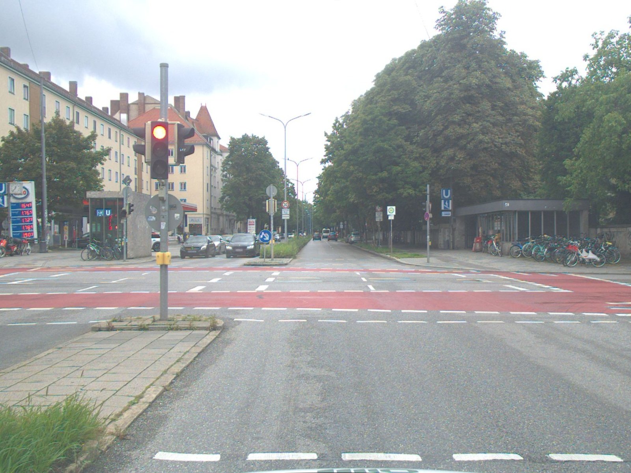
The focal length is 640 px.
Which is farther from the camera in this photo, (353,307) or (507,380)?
(353,307)

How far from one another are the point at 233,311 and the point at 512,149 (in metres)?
38.8

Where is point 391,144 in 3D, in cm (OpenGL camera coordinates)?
(561, 647, -4703)

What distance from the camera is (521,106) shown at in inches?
1890

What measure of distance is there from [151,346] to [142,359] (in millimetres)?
865

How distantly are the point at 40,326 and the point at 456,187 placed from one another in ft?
136

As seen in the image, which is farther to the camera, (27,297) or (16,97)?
(16,97)

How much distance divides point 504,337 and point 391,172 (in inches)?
1516

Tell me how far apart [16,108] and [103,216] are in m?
31.3

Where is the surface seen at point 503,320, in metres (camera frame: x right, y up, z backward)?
(3.32, -1.41, -11.19)

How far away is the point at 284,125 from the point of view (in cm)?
5088

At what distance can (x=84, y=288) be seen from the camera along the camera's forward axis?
60.4ft

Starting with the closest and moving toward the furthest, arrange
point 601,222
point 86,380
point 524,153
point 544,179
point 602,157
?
1. point 86,380
2. point 602,157
3. point 601,222
4. point 544,179
5. point 524,153

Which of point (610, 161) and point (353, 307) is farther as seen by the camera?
point (610, 161)

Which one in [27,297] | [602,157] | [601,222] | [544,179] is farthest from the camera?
[544,179]

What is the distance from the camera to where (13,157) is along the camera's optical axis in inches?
1995

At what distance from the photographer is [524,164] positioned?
51.8 m

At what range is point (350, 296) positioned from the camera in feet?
50.3

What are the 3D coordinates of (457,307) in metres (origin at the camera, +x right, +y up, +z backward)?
(2.92, -1.40, -13.07)

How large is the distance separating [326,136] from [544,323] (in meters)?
65.0

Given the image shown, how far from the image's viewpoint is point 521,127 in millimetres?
47304

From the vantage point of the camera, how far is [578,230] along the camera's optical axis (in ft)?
118

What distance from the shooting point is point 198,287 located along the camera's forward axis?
1813cm
